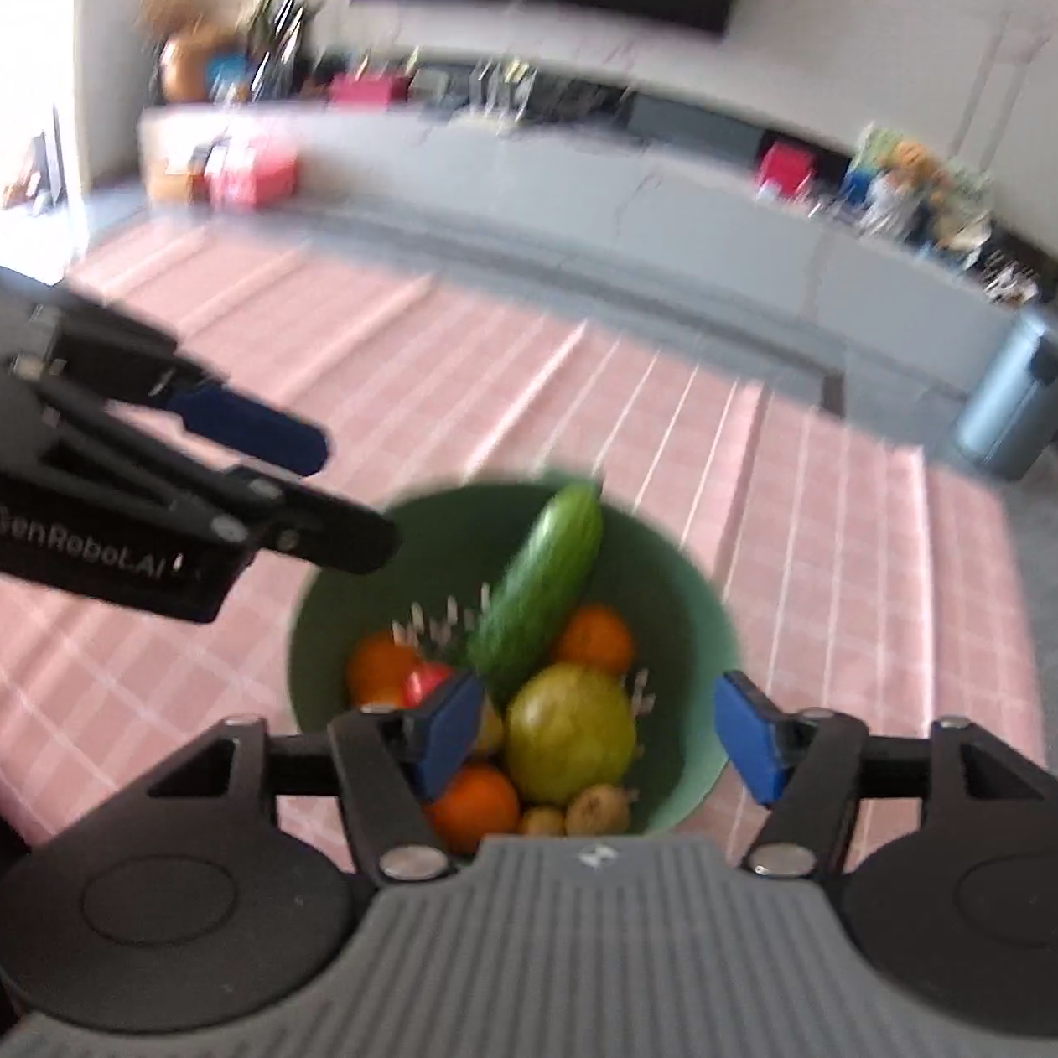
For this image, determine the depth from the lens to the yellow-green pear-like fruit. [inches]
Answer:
about 10.0 inches
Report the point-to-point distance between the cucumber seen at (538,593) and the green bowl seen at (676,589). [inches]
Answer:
about 2.8 inches
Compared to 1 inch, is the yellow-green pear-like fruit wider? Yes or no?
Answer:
yes
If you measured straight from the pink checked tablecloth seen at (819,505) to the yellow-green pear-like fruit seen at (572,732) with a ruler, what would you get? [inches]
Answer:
about 12.2 inches
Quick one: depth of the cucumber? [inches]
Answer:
about 11.3 inches
